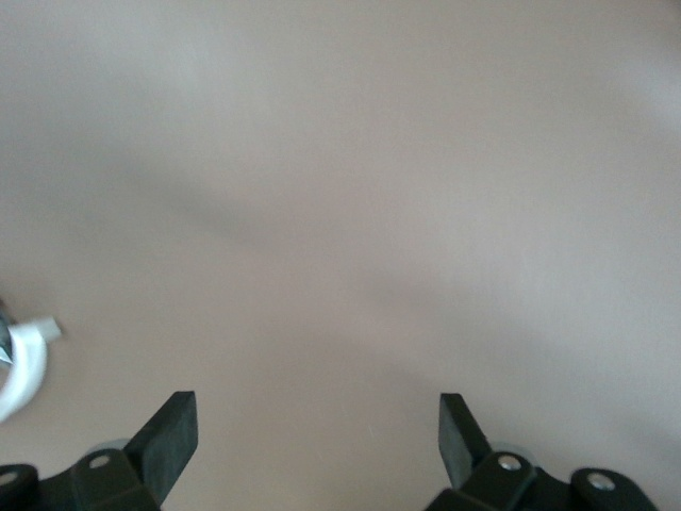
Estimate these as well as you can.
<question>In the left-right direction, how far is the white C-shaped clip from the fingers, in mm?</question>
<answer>Estimate: 278 mm left.</answer>
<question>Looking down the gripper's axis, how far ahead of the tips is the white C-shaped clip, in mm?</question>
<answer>Still 212 mm.</answer>
